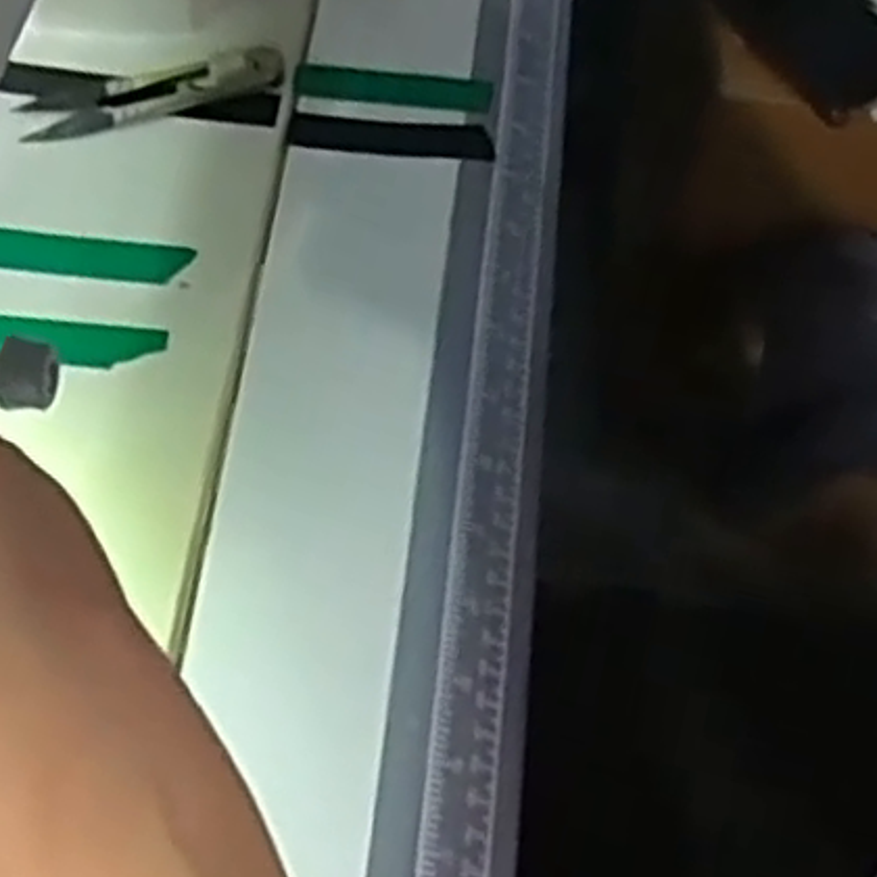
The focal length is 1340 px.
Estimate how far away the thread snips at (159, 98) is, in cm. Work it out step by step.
Edges: (2, 91), (286, 70)
True size ≈ 11.3 cm
Apparent size = √((286 - 2)² + (91 - 70)²) = 285 px
Distance = focal length · true size / apparent size = 1340 · 11.3 / 285 = 53.1 cm
